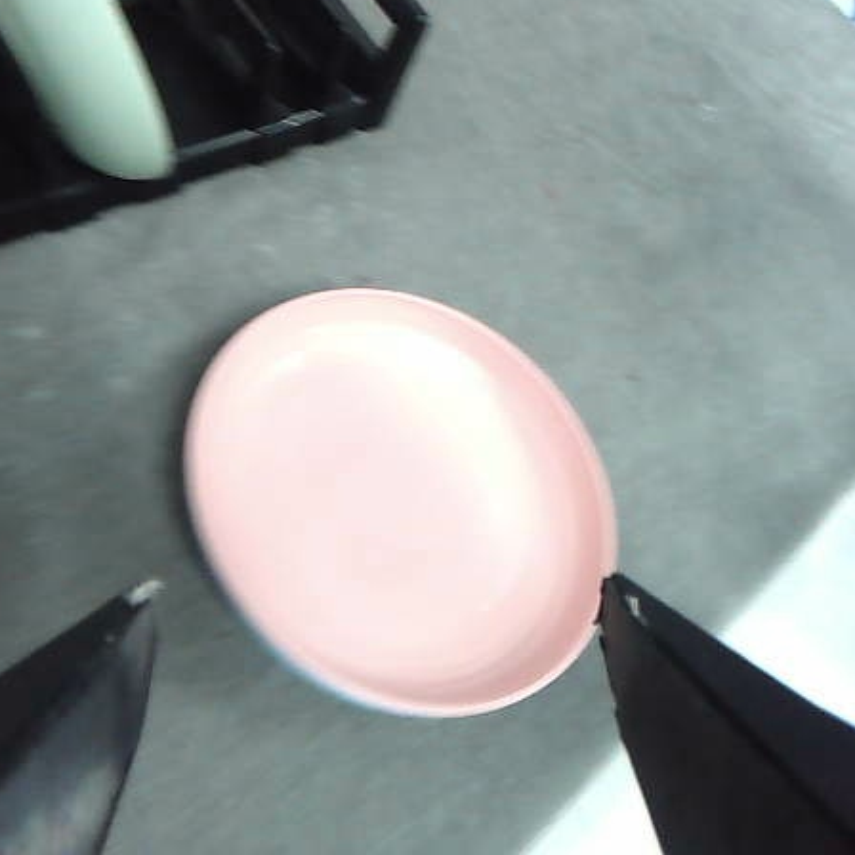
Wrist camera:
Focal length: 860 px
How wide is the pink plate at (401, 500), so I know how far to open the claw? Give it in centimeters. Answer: 20.2 cm.
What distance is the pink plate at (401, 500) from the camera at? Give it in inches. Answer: 16.0 in.
